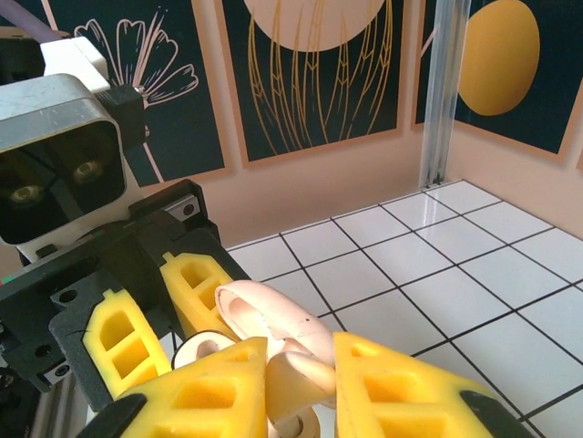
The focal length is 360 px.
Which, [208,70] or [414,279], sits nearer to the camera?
[414,279]

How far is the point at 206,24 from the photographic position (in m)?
0.52

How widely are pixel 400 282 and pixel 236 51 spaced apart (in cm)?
42.0

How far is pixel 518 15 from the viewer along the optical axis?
0.54 m

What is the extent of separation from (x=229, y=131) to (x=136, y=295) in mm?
478

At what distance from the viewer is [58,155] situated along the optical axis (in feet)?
0.33

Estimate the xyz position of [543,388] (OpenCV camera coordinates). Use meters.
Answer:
(0.252, 0.165, 0.356)

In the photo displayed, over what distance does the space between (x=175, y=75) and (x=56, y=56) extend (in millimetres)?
449

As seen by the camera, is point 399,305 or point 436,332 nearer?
point 436,332

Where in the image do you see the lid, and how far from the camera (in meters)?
(273,315), 0.106 meters

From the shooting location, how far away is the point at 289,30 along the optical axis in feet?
1.84

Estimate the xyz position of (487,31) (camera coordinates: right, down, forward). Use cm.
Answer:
(32.9, -32.0, 59.6)

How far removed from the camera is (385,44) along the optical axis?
62.8 cm

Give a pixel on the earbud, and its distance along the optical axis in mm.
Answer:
(296, 379), 90 mm

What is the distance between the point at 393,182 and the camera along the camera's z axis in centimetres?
77.8

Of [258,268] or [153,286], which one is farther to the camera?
[258,268]

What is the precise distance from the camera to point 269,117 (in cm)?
61.4

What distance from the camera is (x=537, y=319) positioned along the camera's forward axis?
425 millimetres

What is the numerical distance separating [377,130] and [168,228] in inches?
24.52
